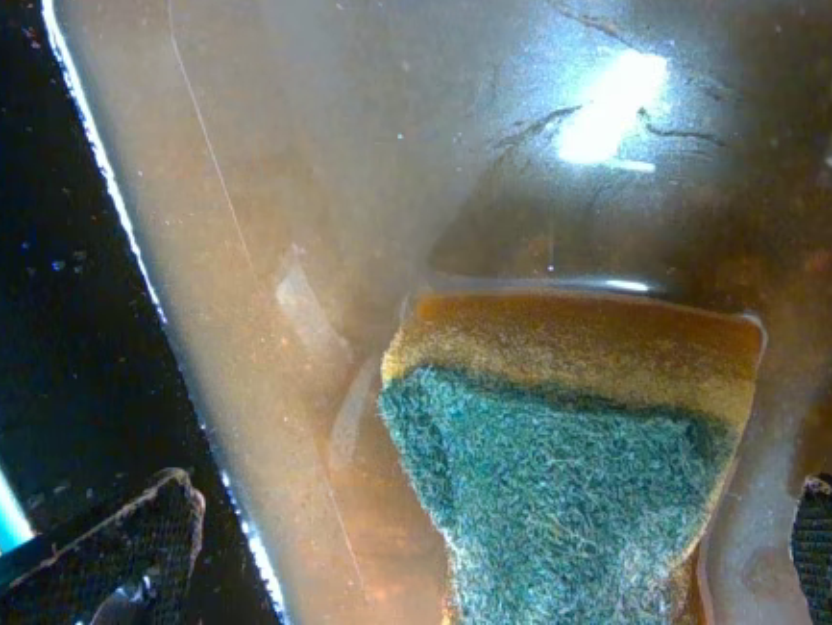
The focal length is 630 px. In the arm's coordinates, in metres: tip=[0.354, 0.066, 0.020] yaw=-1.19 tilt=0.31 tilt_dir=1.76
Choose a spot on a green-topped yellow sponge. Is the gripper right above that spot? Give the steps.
Green-topped yellow sponge: pixel (554, 452)
Where the gripper would land: (490, 504)
Offset right in the picture ≈ 0.010 m
Offset up in the picture ≈ 0.014 m
Picture right, in the arm's axes = (cos(yaw), sin(yaw)) = (cos(-1.19), sin(-1.19)) = (0.372, -0.928)
Picture up, in the arm's axes = (-sin(yaw), cos(yaw)) = (0.928, 0.372)
Move = offset right · picture right + offset up · picture up = 0.010 · (0.372, -0.928) + 0.014 · (0.928, 0.372) = (0.017, -0.004) m
Goal = tip + move = (0.354, 0.066) + (0.017, -0.004) = (0.371, 0.062) m
Distance to move = √(0.017² + (-0.004)²) = 0.017 m
Lined up (within 0.02 m)? 0.017 < 0.02, so yes
